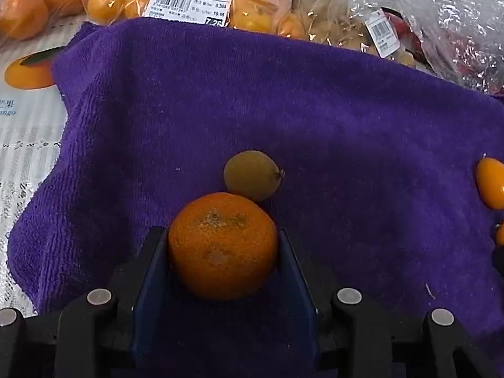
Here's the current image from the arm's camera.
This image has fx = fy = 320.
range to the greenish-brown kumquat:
13.7 centimeters
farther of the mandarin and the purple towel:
the purple towel
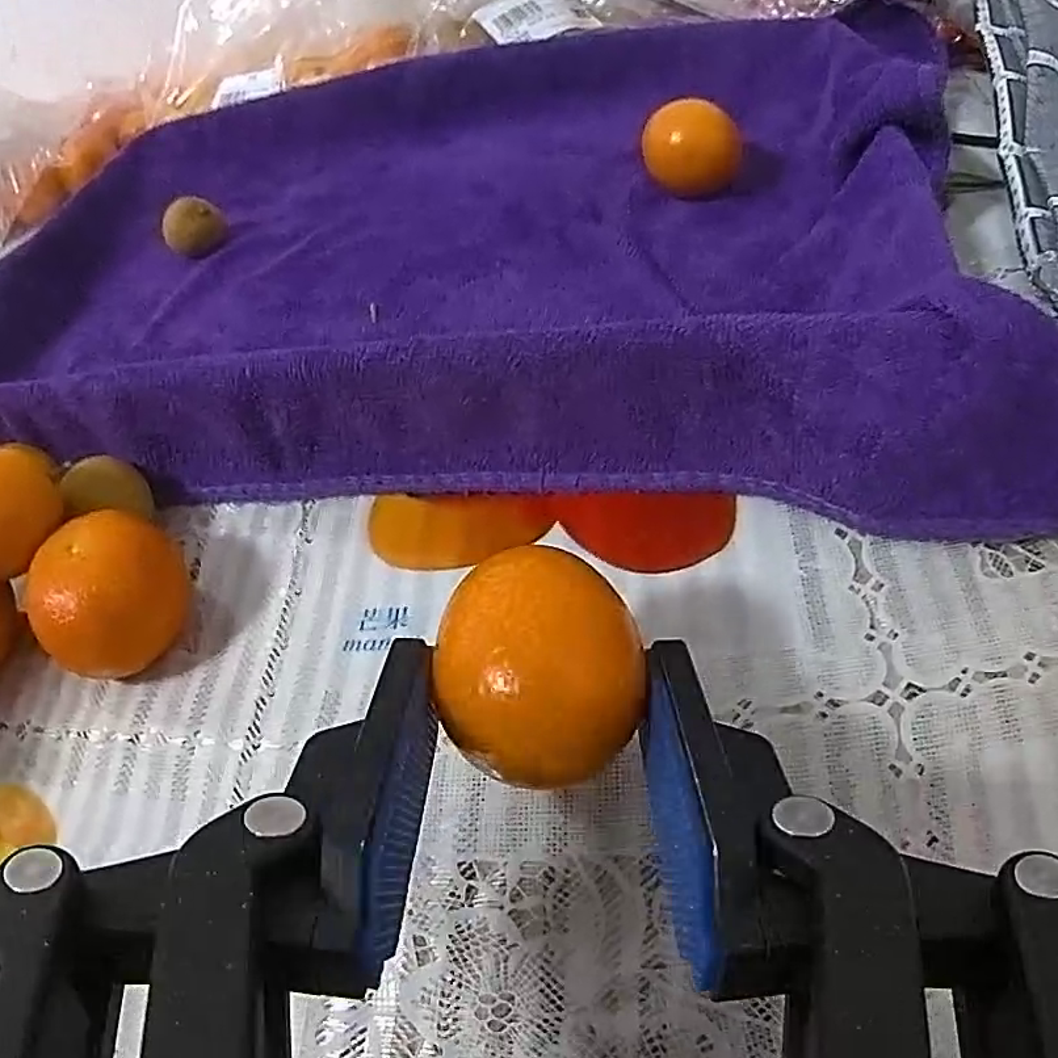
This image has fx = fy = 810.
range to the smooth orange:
10.1 centimeters
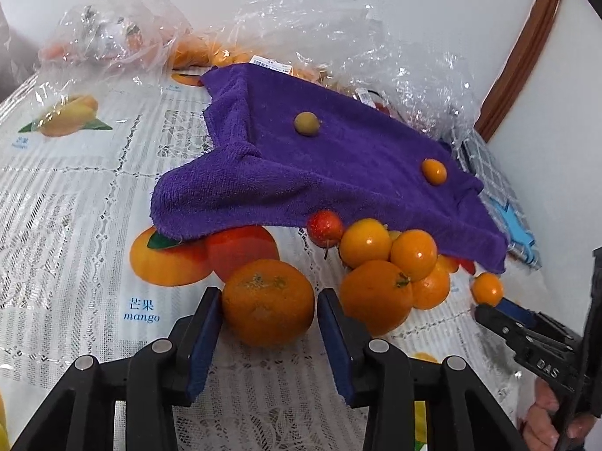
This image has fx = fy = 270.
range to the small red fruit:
16.2 centimeters
